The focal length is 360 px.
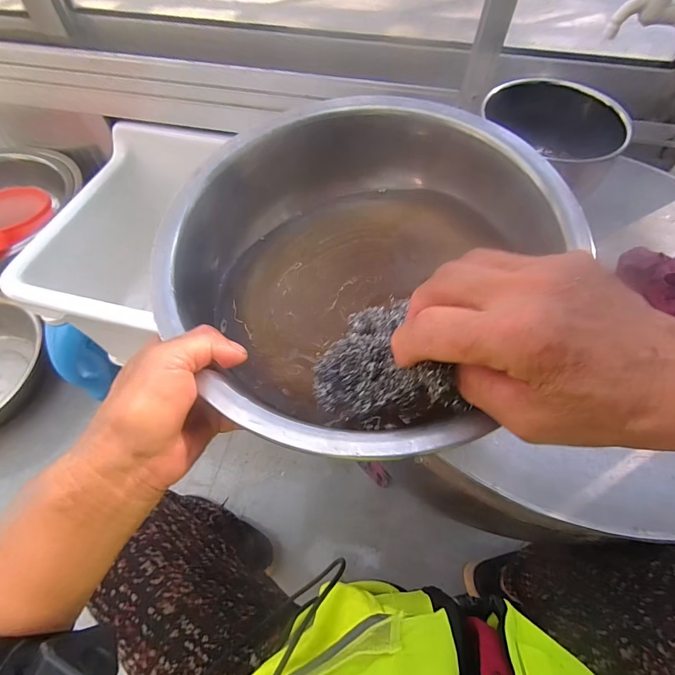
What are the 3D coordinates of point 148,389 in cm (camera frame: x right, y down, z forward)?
(-9.7, 2.7, 18.7)

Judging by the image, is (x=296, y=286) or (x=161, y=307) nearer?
(x=161, y=307)

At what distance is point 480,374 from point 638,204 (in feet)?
1.629

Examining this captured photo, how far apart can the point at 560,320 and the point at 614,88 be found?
2.015 ft

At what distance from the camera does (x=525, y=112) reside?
523 mm

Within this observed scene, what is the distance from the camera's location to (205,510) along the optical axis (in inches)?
19.96

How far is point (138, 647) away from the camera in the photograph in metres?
0.352

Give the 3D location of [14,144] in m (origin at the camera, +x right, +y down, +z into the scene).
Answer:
(-0.789, -0.470, 0.884)

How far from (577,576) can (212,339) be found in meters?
0.533

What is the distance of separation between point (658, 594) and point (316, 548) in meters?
0.643

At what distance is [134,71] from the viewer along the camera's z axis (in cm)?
66.0

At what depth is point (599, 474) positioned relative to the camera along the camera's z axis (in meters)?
0.305

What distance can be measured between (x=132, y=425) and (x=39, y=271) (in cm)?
60.6

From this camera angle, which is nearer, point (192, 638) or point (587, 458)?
point (587, 458)

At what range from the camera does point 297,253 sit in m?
0.335

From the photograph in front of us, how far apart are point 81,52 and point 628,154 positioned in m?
0.946

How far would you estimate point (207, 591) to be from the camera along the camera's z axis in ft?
1.289

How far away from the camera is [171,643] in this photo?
35.7 cm

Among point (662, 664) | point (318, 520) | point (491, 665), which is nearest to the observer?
point (491, 665)

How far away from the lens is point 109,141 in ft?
2.455

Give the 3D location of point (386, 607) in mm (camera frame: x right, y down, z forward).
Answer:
(44, 246, 330)

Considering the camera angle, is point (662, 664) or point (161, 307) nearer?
point (161, 307)

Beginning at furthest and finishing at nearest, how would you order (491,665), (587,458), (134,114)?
(134,114), (587,458), (491,665)
